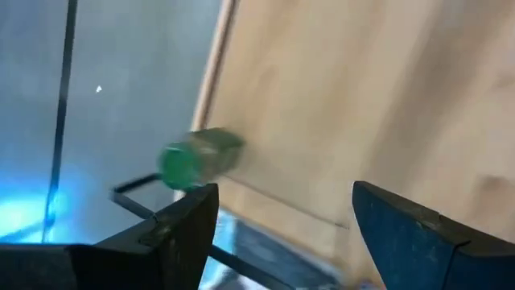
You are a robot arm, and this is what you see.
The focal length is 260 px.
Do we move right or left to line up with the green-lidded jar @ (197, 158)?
left
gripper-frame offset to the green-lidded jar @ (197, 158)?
left 6.5 cm, down 3.1 cm and forward 11.4 cm
